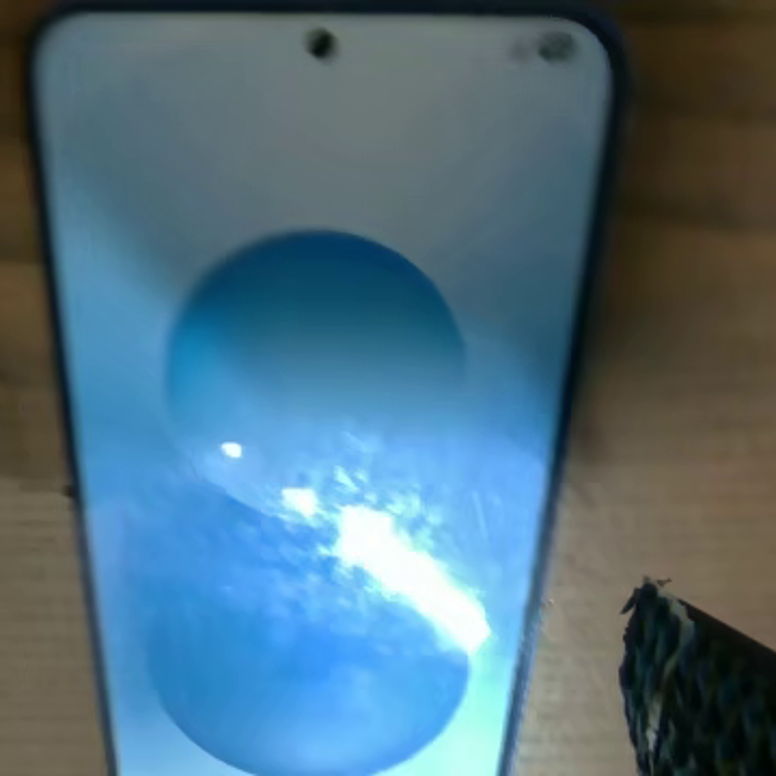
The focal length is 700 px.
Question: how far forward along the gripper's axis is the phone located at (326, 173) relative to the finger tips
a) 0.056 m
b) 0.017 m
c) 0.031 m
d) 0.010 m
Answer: c

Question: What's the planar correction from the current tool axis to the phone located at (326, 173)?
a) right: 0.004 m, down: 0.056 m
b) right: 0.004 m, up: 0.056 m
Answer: b

